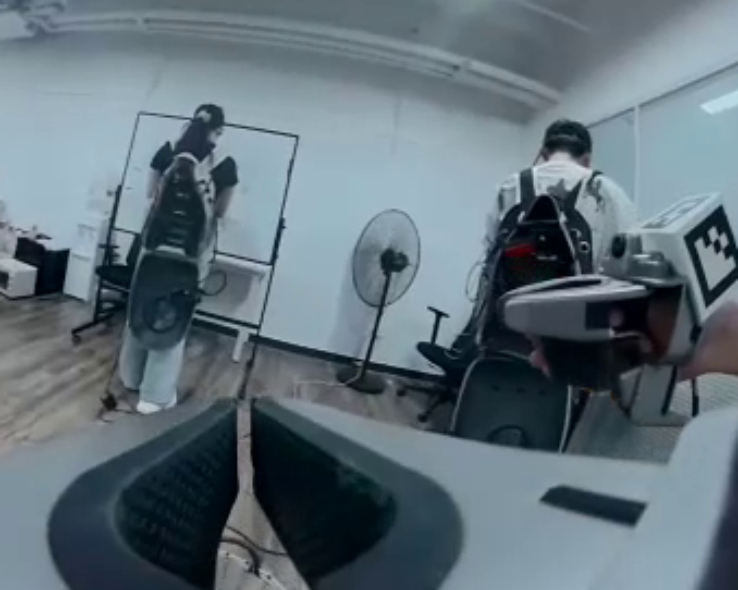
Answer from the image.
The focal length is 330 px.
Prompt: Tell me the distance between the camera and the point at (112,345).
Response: 180 cm.

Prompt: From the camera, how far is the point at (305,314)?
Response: 296 cm.

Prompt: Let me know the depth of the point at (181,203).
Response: 123 cm.

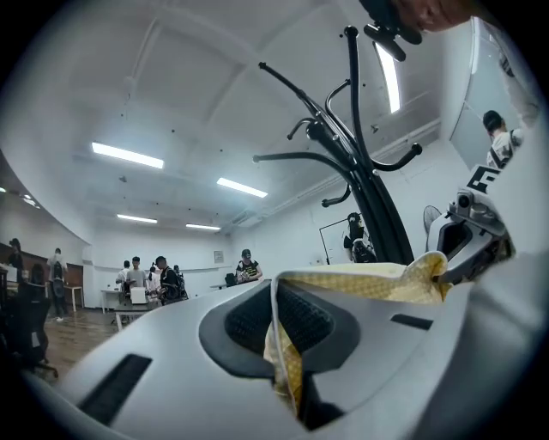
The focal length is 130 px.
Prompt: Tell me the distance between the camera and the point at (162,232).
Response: 391 cm.

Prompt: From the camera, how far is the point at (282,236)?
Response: 405 cm.

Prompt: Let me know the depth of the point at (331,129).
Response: 21 cm.

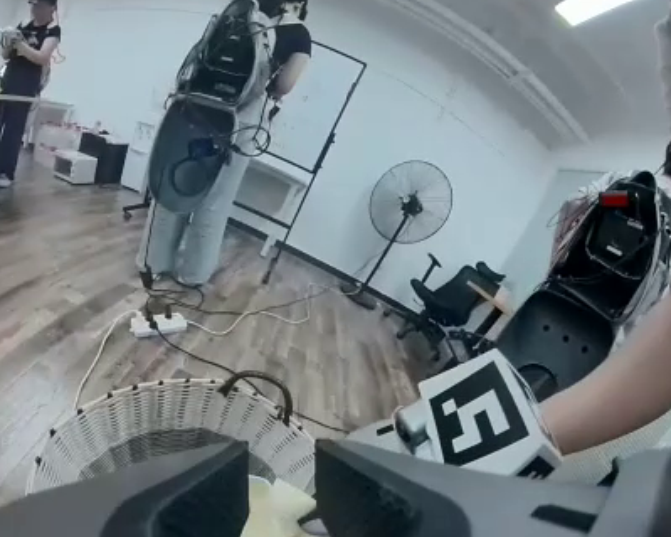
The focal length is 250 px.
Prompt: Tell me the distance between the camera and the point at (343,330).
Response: 174 cm.

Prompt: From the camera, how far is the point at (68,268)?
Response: 80 cm.

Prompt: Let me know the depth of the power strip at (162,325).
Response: 82 cm.

